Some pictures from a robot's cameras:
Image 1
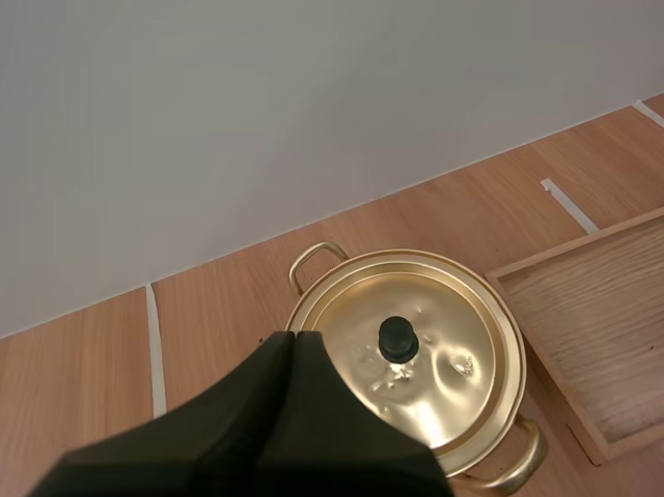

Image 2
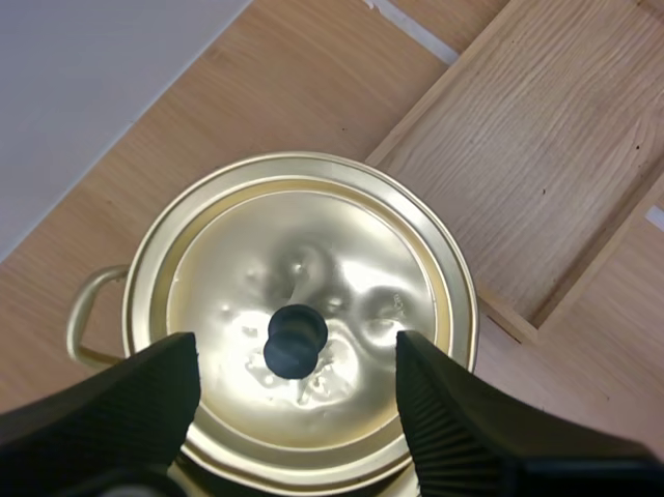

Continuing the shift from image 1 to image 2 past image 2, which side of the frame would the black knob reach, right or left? left
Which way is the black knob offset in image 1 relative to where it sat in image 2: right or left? right
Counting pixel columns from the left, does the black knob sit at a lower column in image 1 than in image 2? no
